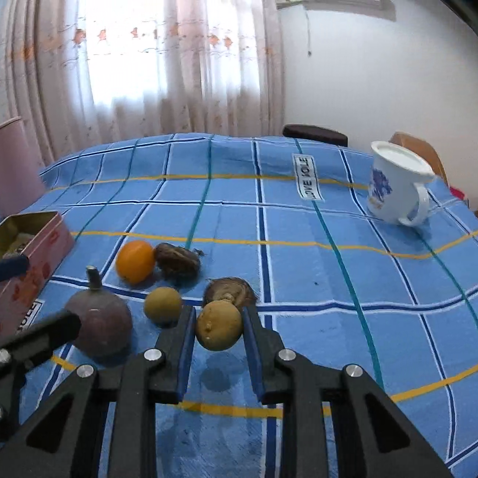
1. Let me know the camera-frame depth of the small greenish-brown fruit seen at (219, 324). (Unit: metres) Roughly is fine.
Roughly 0.11 metres from the viewpoint.
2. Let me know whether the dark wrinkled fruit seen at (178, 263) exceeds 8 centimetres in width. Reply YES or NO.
NO
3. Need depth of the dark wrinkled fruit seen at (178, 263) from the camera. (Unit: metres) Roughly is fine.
The dark wrinkled fruit seen at (178, 263) sits about 0.18 metres away.
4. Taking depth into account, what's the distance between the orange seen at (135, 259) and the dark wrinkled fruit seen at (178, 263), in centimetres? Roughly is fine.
I'd say 4 centimetres.
